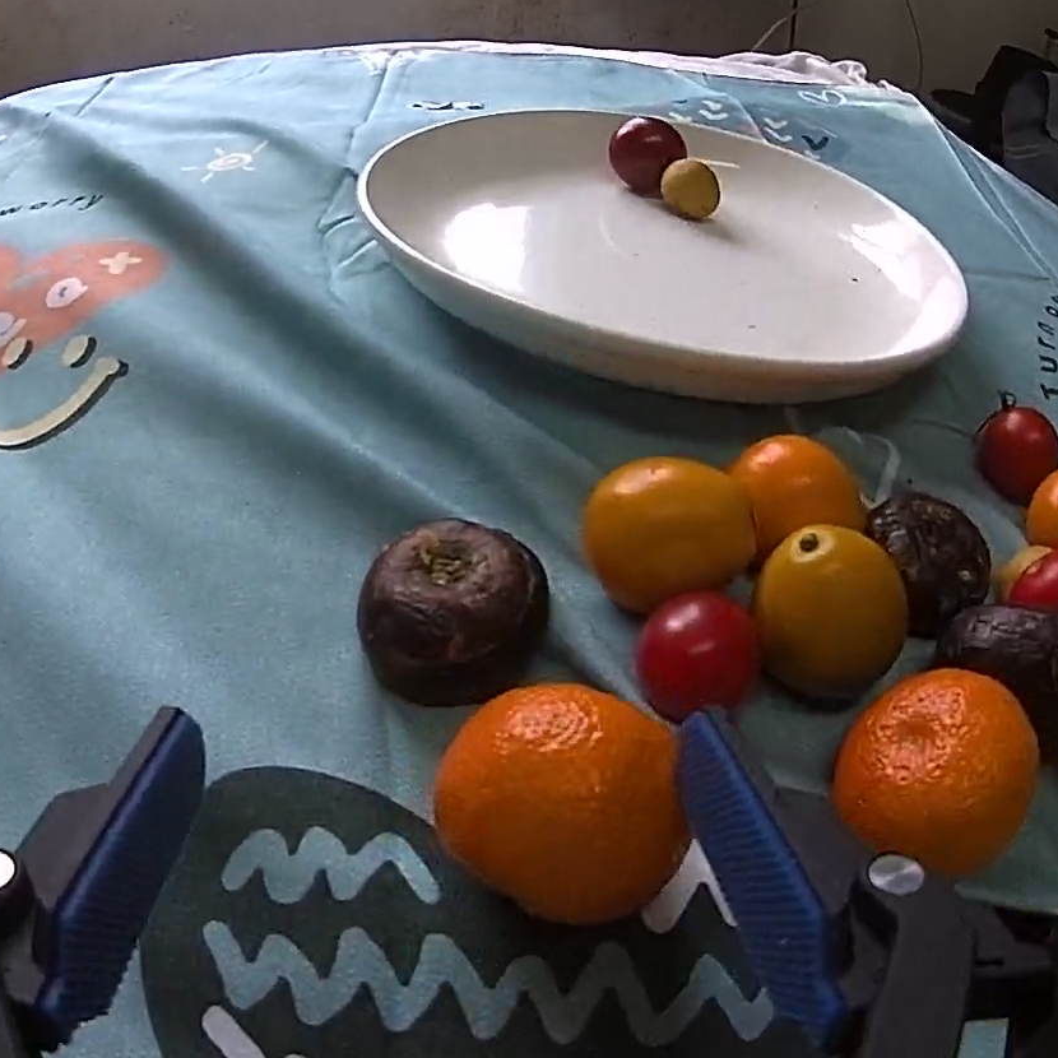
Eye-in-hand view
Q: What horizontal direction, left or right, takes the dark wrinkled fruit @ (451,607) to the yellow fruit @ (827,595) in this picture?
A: Right.
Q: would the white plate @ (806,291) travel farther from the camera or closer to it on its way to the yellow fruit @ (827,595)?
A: Closer.
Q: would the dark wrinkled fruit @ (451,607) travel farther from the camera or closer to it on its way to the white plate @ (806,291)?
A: Farther.
